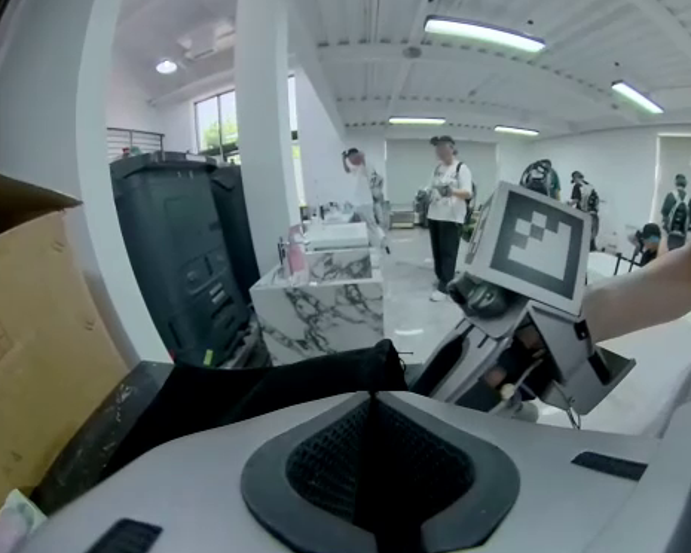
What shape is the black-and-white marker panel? Square
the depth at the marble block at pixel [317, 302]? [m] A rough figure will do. 0.8
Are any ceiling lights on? Yes, several ceiling lights are on.
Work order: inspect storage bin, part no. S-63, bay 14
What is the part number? S-63
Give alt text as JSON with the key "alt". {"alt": "Wide-angle view of a white room with people, dark bins, marble-patterned counters and a gripper with a square marker"}
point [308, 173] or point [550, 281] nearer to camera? point [550, 281]
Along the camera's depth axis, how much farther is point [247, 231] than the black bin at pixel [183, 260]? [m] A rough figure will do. 0.5
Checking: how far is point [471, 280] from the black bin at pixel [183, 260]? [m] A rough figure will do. 1.0
